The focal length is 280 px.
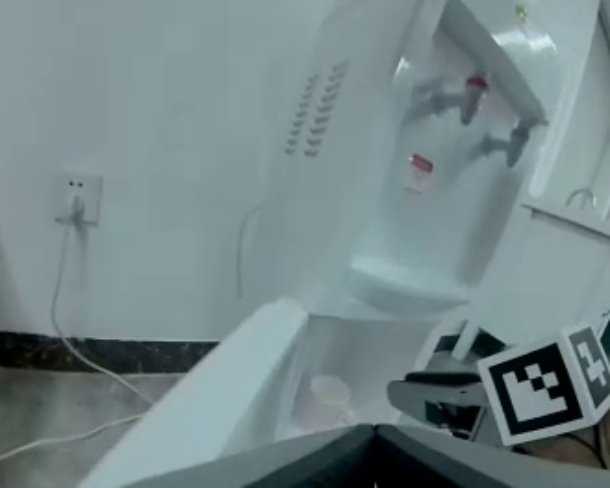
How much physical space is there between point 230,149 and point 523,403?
22.34 inches

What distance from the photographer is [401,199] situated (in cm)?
30.2

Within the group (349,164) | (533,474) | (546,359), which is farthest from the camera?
(349,164)

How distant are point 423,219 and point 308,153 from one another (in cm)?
16.7

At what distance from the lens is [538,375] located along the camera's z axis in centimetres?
12.1

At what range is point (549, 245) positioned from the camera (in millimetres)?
838

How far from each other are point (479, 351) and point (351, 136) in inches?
54.60

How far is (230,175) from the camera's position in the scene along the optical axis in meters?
0.552

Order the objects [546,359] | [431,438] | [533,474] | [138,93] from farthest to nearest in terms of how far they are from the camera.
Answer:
[138,93] → [546,359] → [431,438] → [533,474]

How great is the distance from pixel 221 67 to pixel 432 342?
62.0 cm

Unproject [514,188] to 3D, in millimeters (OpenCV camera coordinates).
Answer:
(306, -96, 346)

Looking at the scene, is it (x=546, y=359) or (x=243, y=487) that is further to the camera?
(x=546, y=359)

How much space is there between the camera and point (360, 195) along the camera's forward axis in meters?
0.262

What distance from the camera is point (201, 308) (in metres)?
0.620

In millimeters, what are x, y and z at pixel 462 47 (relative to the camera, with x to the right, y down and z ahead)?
(154, -219, 244)

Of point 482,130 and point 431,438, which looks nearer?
point 431,438

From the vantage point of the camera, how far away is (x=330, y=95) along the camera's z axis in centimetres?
33.4

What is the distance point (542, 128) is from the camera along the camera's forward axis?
31.9 centimetres

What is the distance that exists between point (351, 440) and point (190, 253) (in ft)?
1.807

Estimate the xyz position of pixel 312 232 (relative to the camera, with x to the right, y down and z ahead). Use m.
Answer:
(0.008, -0.012, 0.311)

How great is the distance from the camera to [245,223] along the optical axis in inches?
23.41

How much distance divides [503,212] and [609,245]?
31.62 inches

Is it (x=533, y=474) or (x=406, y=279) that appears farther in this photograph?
(x=406, y=279)
